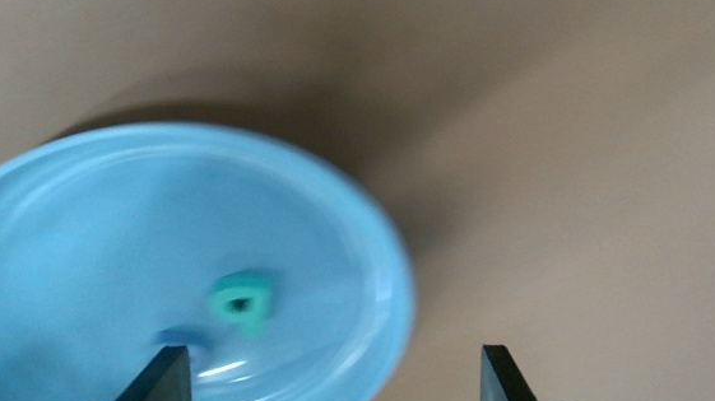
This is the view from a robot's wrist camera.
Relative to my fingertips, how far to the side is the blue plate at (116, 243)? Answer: About 96 mm left.
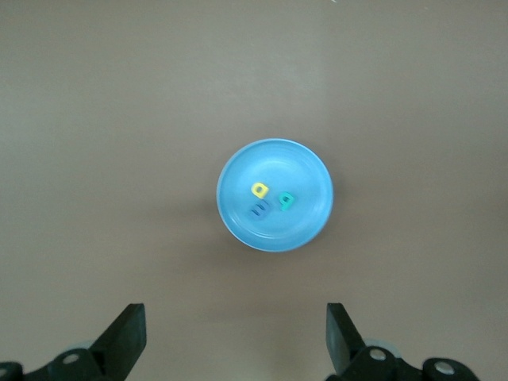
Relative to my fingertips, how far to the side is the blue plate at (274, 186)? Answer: About 41 mm right.
